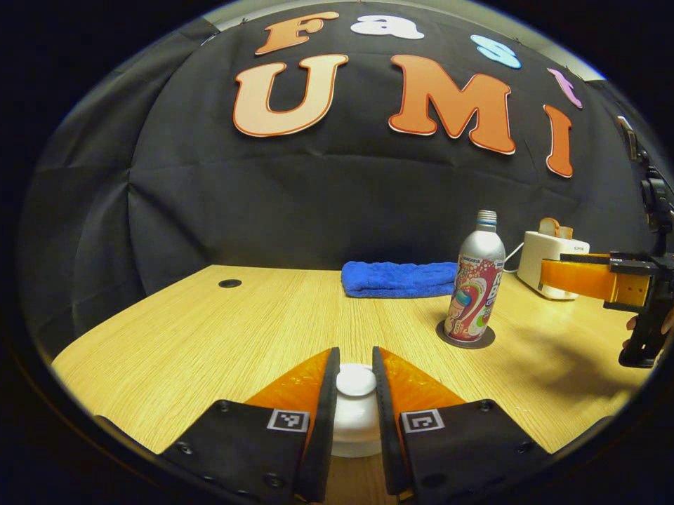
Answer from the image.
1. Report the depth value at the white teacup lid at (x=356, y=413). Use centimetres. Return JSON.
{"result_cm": 8}
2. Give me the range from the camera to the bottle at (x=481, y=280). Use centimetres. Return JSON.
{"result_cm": 23}
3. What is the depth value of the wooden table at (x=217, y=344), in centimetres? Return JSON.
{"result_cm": 25}
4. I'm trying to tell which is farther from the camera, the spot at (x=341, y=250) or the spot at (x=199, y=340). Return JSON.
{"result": "spot at (x=341, y=250)"}
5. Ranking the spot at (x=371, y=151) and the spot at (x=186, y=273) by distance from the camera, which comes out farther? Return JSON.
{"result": "spot at (x=186, y=273)"}
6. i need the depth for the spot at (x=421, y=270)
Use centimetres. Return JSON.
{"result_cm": 51}
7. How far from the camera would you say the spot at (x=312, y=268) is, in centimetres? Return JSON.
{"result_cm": 62}
